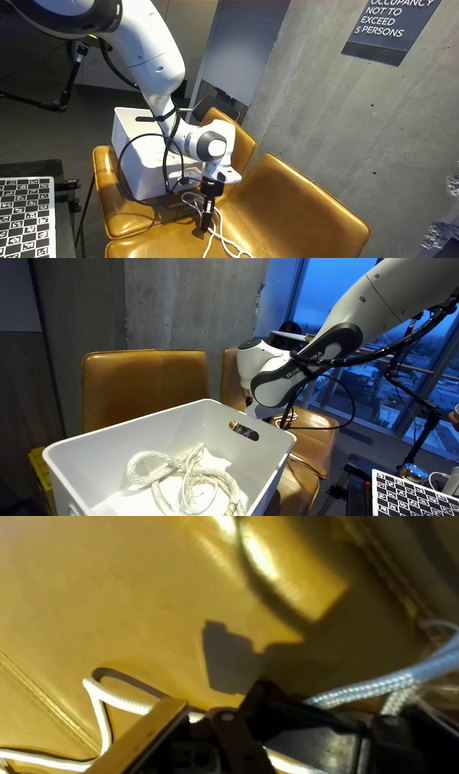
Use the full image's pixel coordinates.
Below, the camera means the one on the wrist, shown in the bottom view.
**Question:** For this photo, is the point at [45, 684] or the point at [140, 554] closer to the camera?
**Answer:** The point at [140, 554] is nearer.

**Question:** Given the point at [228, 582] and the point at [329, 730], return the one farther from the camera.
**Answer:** The point at [228, 582] is further.

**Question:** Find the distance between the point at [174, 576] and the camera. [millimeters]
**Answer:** Roughly 167 millimeters.

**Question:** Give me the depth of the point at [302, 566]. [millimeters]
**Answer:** It's roughly 150 millimeters from the lens.

